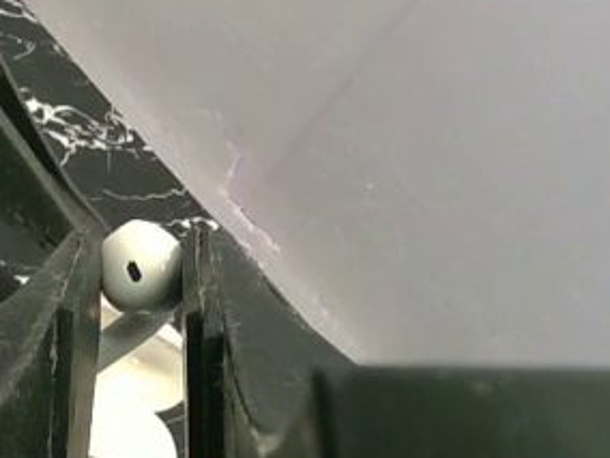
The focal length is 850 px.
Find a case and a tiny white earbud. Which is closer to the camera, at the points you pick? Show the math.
Case: pixel (127, 437), depth ≈ 17.8 cm
Tiny white earbud: pixel (140, 261), depth ≈ 14.6 cm
Comparison: 14.6 < 17.8
Closer to the camera: tiny white earbud
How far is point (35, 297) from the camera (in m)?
0.11
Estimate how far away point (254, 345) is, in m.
0.09
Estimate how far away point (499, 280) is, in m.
0.56
